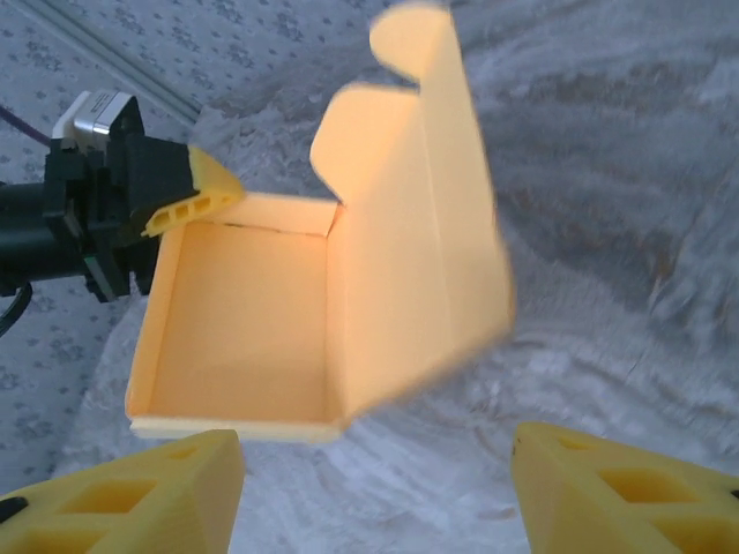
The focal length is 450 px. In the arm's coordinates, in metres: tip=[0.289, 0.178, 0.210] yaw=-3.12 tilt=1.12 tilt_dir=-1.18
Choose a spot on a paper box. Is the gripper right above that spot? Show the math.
Paper box: pixel (301, 312)
Where the gripper would land: (613, 504)
Offset right in the image ≈ -0.129 m
Offset up in the image ≈ 0.113 m
Image right, in the arm's axes = (cos(yaw), sin(yaw)) = (cos(-3.12), sin(-3.12)) = (-1.000, -0.022)
Image up, in the arm's axes = (-sin(yaw), cos(yaw)) = (0.022, -1.000)
Move = offset right × image right + offset up × image up = -0.129 × (-1.000, -0.022) + 0.113 × (0.022, -1.000) = (0.131, -0.110) m
New position = tip + move = (0.289, 0.178) + (0.131, -0.110) = (0.420, 0.068) m
Distance to move = √(0.131² + (-0.110)²) = 0.171 m
Lined up (within 0.02 m)? 0.171 ≥ 0.02, so no
